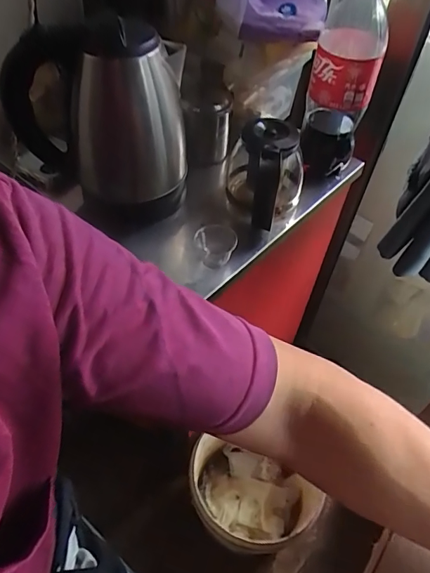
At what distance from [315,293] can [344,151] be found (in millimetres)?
558

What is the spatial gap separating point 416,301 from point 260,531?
2.320 ft

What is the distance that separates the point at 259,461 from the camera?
1.043 metres

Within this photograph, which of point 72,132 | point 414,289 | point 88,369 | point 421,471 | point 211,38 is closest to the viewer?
point 88,369

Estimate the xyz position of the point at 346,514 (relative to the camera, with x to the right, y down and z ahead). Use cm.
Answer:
(30.7, 53.4, 105.7)

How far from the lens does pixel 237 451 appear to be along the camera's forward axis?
41.65 inches

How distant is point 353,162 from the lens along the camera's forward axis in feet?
2.378

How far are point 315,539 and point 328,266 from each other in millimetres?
639

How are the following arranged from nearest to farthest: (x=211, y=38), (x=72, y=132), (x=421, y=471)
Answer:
(x=421, y=471)
(x=72, y=132)
(x=211, y=38)

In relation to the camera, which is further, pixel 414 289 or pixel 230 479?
pixel 414 289

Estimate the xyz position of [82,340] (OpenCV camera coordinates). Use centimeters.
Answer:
(-7.1, 2.9, 24.2)

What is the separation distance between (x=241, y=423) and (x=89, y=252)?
147mm

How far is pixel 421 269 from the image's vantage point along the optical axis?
651mm

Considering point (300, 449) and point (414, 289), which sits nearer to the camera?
point (300, 449)

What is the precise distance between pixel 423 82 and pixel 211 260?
1.756 ft

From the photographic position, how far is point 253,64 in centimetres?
59.2

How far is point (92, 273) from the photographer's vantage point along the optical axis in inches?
9.66

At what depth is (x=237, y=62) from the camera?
60.3cm

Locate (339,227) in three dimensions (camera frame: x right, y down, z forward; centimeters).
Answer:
(28.2, -13.3, 102.2)

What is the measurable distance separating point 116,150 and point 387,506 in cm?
47.2

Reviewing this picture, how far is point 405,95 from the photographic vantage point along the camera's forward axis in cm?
80.4

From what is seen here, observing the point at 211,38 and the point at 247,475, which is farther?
the point at 247,475

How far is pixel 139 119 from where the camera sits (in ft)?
1.756
